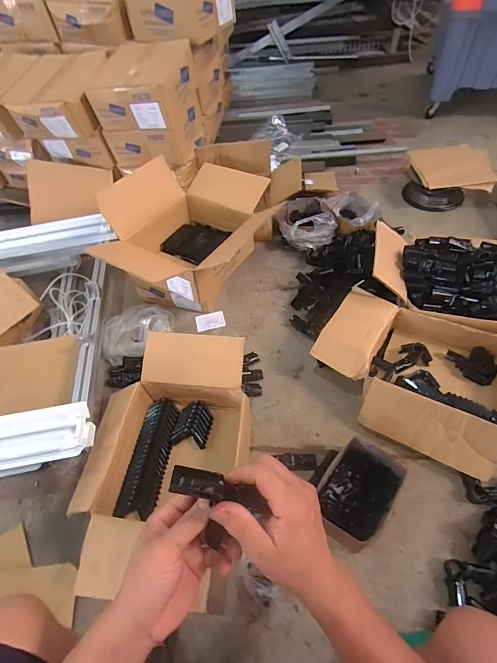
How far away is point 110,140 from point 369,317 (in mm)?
1124

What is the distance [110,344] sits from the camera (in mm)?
1055

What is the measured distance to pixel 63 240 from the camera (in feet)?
4.00

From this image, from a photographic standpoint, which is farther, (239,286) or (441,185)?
(441,185)

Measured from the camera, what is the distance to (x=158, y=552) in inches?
12.50

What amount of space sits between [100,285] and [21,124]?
689 millimetres

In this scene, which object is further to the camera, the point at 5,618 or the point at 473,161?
the point at 473,161

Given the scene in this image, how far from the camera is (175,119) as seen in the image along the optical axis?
1.20 metres

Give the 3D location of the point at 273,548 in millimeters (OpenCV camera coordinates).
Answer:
(23, 200, 316)

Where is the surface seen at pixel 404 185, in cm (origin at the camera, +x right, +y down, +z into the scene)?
(70.5, -66.0, 154.8)

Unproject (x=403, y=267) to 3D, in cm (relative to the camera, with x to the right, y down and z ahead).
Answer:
(45.6, -18.7, 101.1)

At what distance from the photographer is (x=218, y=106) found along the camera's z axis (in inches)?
65.52

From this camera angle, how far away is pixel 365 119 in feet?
6.84

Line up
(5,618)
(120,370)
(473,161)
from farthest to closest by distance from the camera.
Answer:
(473,161) → (120,370) → (5,618)

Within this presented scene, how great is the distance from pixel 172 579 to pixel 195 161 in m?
1.41

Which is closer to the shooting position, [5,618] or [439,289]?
[5,618]

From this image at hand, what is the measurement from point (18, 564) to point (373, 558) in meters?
0.81

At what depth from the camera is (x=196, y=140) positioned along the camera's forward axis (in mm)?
1411

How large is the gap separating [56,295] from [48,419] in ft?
1.96

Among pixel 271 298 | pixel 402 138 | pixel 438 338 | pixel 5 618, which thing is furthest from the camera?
pixel 402 138

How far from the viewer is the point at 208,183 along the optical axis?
1139 mm

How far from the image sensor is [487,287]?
0.92 meters

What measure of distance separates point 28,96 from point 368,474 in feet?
5.38
